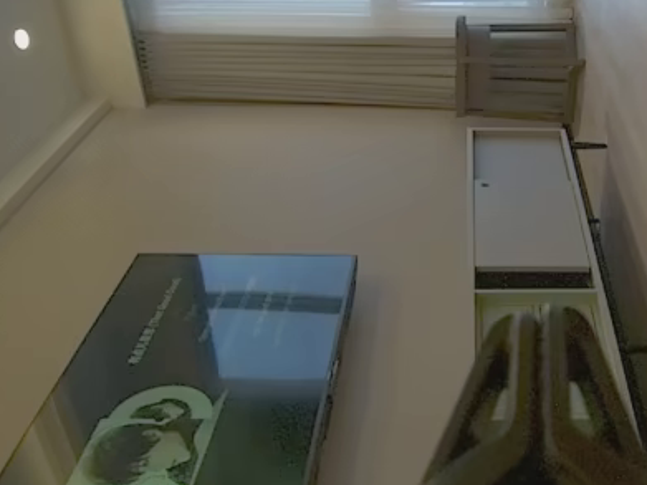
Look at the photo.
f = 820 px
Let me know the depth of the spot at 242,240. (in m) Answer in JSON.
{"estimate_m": 3.17}
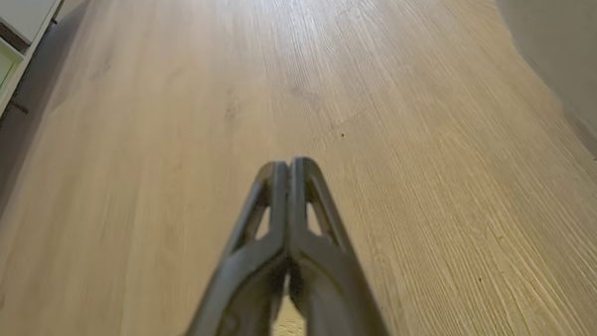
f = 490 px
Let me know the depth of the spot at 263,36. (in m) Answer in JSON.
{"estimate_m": 1.15}
